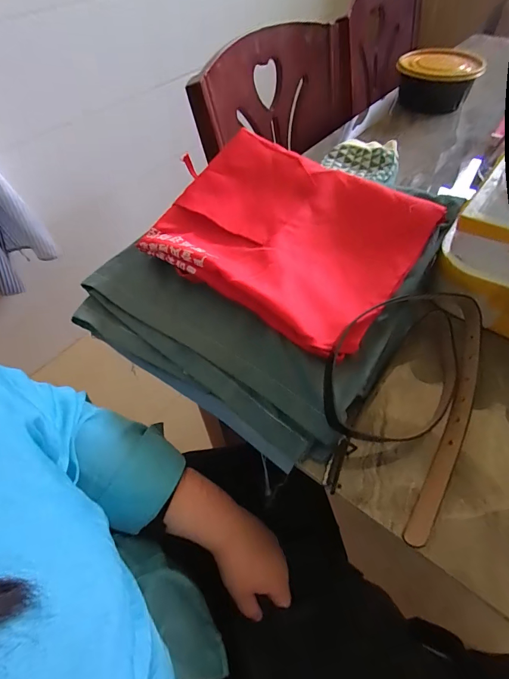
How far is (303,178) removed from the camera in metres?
0.50

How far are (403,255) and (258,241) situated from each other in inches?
6.81

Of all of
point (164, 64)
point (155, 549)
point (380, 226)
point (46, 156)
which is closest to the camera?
point (155, 549)

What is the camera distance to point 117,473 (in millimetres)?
363

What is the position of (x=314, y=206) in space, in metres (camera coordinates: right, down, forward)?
(0.080, -0.177, 0.485)

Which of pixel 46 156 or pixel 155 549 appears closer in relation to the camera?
pixel 155 549

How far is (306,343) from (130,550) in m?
0.28

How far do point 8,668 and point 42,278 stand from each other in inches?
55.41

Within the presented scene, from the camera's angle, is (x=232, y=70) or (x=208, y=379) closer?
(x=208, y=379)

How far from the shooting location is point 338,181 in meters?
0.49

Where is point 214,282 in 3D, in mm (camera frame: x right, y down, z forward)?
(-47, -66, 426)

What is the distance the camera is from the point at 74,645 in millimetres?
160

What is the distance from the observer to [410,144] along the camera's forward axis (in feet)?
2.44

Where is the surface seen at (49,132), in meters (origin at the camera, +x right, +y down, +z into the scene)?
(-0.640, -0.646, 1.143)

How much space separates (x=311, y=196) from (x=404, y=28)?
0.86 metres

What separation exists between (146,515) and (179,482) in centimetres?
4.4

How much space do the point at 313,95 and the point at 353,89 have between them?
7.91 inches

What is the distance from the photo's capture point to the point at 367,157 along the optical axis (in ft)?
2.12

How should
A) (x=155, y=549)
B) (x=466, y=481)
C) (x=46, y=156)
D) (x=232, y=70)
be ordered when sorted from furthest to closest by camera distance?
(x=46, y=156) → (x=232, y=70) → (x=155, y=549) → (x=466, y=481)

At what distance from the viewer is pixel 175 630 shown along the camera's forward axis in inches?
13.30

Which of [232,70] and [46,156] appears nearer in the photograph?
[232,70]

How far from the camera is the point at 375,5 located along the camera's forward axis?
2.834ft

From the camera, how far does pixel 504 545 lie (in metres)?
0.30
